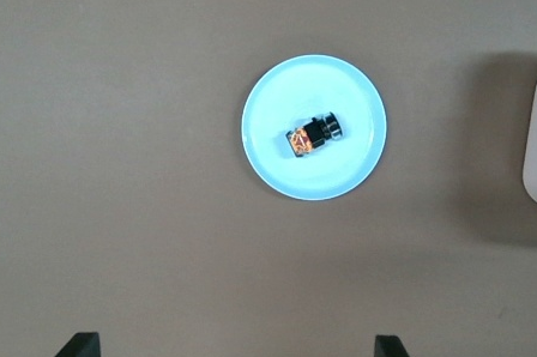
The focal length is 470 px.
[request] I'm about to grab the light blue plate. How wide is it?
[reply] around 186 mm
